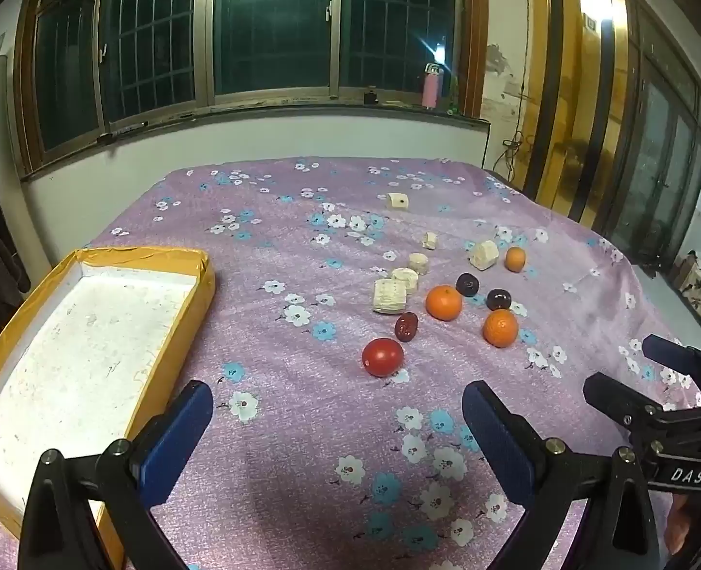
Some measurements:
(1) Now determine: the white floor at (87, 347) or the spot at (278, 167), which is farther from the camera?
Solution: the spot at (278, 167)
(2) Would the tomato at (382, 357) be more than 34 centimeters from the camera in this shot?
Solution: no
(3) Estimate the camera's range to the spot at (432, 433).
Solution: 17.6 centimeters
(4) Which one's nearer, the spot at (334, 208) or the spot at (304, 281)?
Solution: the spot at (304, 281)
